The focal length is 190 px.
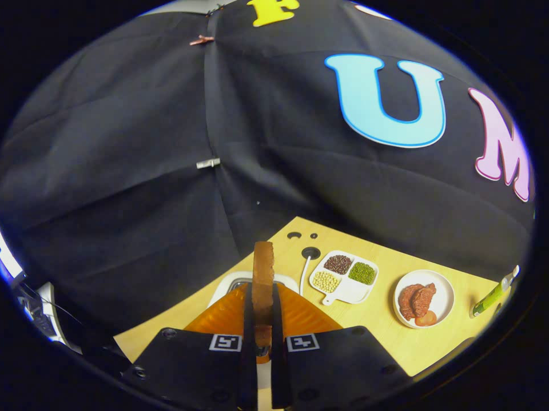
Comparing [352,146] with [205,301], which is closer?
[205,301]

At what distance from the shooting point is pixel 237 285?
0.253 meters

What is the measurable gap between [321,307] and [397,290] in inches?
7.65

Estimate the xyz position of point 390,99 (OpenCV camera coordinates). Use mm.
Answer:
(307, -321, 340)

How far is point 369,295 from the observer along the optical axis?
0.359 metres

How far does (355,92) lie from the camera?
15.35 inches

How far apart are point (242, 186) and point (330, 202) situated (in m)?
0.401

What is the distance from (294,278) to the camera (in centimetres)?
43.7

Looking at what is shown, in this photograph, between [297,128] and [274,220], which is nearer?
[297,128]

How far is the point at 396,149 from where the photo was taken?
1.347 feet

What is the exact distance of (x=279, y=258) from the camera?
1.669 feet

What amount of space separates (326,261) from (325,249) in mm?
68

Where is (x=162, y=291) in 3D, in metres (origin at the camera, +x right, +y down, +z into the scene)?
(-0.496, 0.438, 0.638)

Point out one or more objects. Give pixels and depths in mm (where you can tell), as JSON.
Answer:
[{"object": "green-handled utensil", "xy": [492, 296]}, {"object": "short handle", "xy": [328, 301], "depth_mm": 352}, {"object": "round white plate", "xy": [440, 294]}, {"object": "thin white cord", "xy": [304, 272]}]

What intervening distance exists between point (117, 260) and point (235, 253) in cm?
59.0

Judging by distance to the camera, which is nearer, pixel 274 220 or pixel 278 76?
pixel 278 76

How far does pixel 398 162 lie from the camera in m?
0.423

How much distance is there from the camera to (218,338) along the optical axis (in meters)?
0.061
